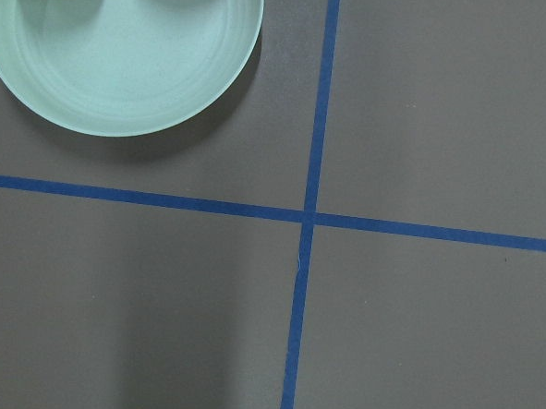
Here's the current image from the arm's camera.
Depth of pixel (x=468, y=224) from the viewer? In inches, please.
about 14.1 inches
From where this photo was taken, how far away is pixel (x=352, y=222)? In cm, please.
about 35.7 centimeters
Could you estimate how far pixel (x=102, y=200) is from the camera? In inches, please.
about 14.0 inches
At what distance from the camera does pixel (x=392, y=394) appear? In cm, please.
about 34.8 centimeters
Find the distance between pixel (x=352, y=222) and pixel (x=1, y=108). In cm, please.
about 31.3 centimeters
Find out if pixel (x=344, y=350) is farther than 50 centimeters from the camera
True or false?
false
